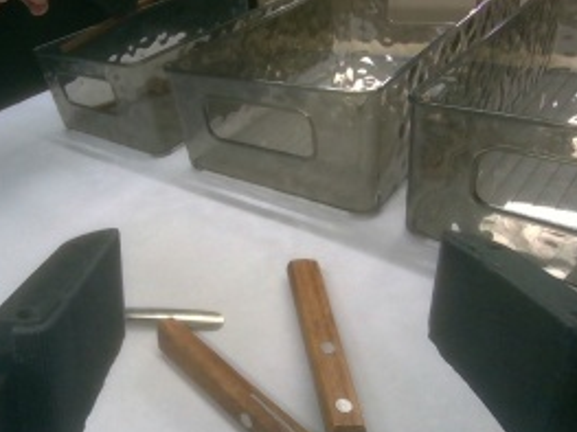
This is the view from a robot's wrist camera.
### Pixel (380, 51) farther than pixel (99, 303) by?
41.8 cm

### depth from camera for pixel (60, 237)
29.8 cm

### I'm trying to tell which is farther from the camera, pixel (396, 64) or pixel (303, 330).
pixel (396, 64)

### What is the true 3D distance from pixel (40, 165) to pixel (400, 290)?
31.7 cm

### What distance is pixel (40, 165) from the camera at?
38.9 cm

